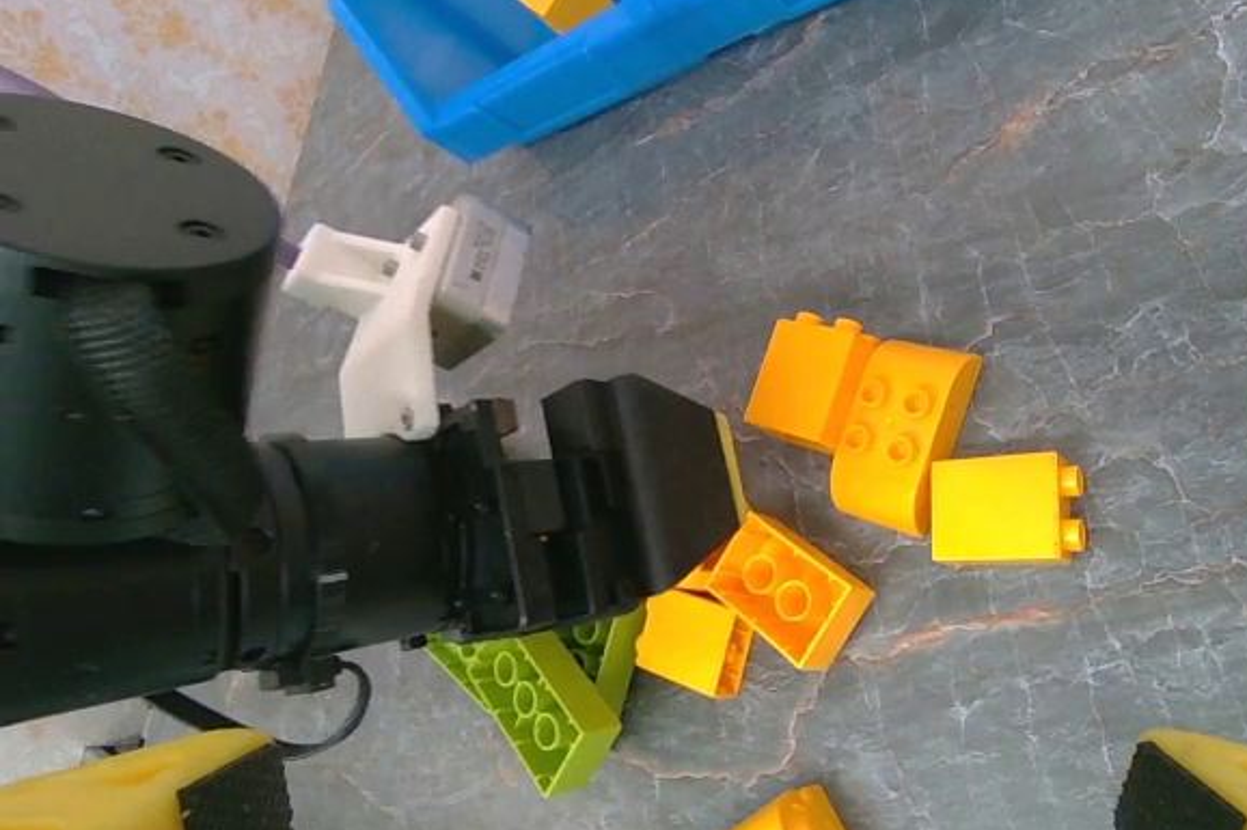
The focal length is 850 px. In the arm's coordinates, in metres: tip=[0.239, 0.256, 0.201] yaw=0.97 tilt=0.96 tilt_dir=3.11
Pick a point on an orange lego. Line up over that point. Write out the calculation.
Orange lego: pixel (913, 395)
Spot straight below the gripper: (1105, 737)
Gap right in the picture ~ -0.040 m
Gap up in the picture ~ 0.105 m
Picture right, in the arm's axes = (cos(yaw), sin(yaw)) = (cos(0.97), sin(0.97)) = (0.565, 0.825)
Picture up, in the arm's axes = (-sin(yaw), cos(yaw)) = (-0.825, 0.565)
Move = gap right * picture right + gap up * picture up = -0.040 * (0.565, 0.825) + 0.105 * (-0.825, 0.565) = (-0.109, 0.026) m
Goal = tip + move = (0.239, 0.256) + (-0.109, 0.026) = (0.130, 0.282) m
Distance to move = sqrt((-0.109)**2 + 0.026**2) = 0.112 m
Already lined up (within 0.02 m)? 0.112 >= 0.02, so no
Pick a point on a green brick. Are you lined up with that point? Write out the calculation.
Green brick: pixel (600, 647)
Spot straight below the gripper: (1105, 737)
Gap right in the picture ~ -0.174 m
Gap up in the picture ~ 0.031 m
Picture right, in the arm's axes = (cos(yaw), sin(yaw)) = (cos(0.97), sin(0.97)) = (0.565, 0.825)
Picture up, in the arm's axes = (-sin(yaw), cos(yaw)) = (-0.825, 0.565)
Move = gap right * picture right + gap up * picture up = -0.174 * (0.565, 0.825) + 0.031 * (-0.825, 0.565) = (-0.124, -0.126) m
Goal = tip + move = (0.239, 0.256) + (-0.124, -0.126) = (0.115, 0.130) m
Distance to move = sqrt((-0.124)**2 + (-0.126)**2) = 0.177 m
Lined up (within 0.02 m)? 0.177 >= 0.02, so no
